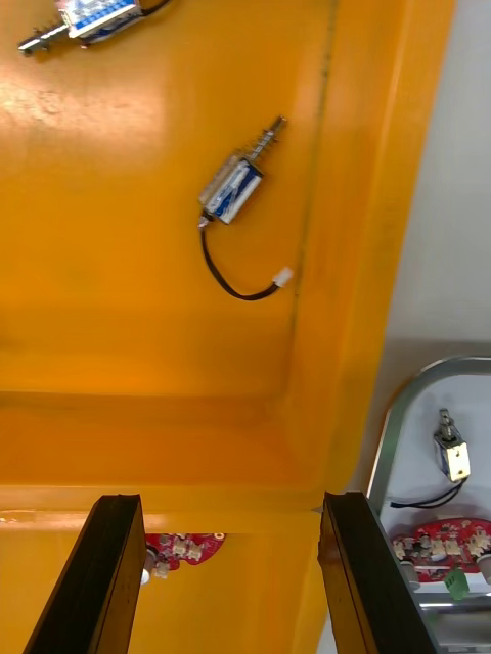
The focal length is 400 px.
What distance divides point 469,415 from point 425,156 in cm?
16.3

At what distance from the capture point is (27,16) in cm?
16.5

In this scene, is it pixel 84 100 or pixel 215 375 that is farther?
pixel 215 375

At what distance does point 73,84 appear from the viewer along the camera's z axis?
0.575 feet

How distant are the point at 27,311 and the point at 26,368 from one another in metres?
0.035

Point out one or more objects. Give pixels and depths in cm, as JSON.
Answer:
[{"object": "yellow bin", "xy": [123, 326], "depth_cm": 22.0}]

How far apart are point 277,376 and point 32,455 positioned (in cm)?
13.5

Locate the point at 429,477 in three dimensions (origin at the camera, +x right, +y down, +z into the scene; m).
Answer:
(0.132, 0.110, 0.273)

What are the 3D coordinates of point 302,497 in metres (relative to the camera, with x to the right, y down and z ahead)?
(0.031, 0.084, 0.187)

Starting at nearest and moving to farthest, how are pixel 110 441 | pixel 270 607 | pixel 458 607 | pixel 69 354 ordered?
1. pixel 110 441
2. pixel 69 354
3. pixel 270 607
4. pixel 458 607

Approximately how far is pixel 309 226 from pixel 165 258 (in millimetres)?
75

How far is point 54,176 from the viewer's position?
18.9cm

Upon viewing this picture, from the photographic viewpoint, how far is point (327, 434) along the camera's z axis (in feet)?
0.573

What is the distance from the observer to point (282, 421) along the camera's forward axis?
0.748 ft

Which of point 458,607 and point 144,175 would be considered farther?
point 458,607

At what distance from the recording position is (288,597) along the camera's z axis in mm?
243

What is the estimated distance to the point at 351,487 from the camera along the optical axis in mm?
273

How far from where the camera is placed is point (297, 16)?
171mm
